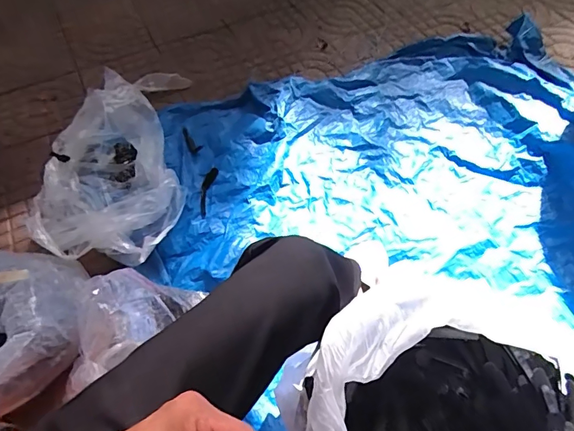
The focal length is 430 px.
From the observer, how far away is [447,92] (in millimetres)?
1218

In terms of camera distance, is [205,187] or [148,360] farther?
[205,187]

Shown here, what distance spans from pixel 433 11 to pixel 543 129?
27.25 inches

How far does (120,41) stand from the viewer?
1578 millimetres

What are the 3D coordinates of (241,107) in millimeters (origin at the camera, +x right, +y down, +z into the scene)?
(-128, -300, 1184)

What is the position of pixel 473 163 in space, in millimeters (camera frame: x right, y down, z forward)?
(464, -129, 1058)

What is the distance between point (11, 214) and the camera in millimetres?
1006

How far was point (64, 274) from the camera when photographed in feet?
2.698

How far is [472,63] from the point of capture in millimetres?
1248

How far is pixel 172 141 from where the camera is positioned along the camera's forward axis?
3.695ft

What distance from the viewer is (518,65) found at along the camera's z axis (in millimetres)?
1199

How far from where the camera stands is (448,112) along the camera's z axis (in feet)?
3.856

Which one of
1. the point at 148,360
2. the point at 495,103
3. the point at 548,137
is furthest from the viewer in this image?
the point at 495,103

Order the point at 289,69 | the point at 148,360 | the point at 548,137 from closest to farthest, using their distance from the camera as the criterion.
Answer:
the point at 148,360 < the point at 548,137 < the point at 289,69

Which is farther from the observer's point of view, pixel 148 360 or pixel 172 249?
pixel 172 249

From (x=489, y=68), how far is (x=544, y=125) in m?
0.261

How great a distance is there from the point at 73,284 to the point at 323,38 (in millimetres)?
1050

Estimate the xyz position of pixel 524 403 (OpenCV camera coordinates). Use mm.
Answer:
(237, 187, 424)

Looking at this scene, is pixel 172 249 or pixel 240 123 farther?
pixel 240 123

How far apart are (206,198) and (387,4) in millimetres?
1052

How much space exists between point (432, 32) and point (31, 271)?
4.470ft

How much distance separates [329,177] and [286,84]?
31.5 cm

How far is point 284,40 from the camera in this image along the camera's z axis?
4.444 ft
